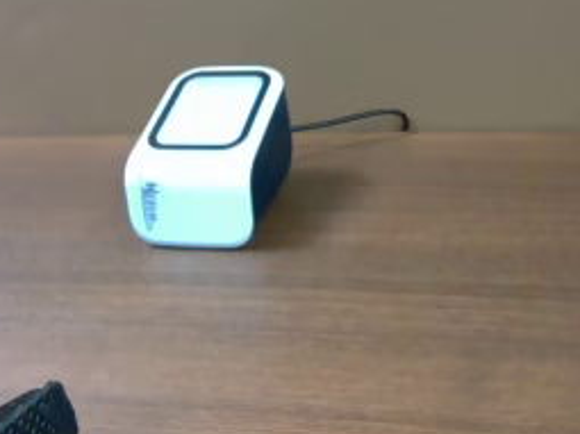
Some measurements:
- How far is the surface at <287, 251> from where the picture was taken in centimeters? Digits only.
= 49.6
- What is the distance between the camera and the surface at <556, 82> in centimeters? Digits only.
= 57.5
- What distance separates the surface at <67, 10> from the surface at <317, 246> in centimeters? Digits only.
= 34.4
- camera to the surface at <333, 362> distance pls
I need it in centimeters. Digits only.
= 39.0
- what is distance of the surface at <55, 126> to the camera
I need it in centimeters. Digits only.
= 74.7
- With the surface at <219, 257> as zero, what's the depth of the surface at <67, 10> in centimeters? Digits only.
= 17.5
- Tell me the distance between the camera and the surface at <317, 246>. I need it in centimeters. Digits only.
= 49.3
